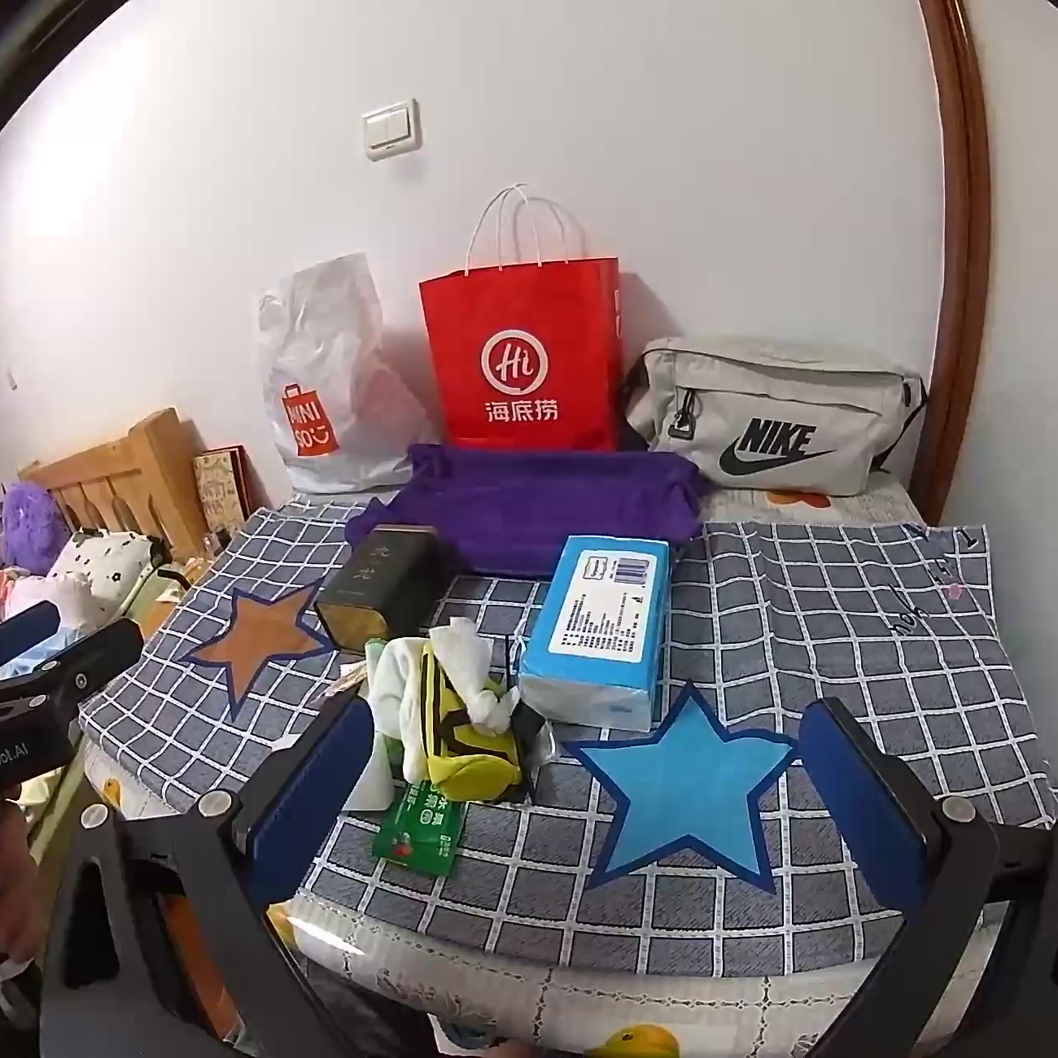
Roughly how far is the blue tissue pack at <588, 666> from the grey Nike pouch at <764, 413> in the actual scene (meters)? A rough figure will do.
Roughly 0.38 m in a straight line.
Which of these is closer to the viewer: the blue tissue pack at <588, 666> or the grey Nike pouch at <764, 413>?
That's the blue tissue pack.
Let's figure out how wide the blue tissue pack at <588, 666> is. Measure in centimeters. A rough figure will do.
I'd estimate 9 cm.
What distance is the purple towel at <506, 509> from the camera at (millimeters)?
I'd say 590 mm.
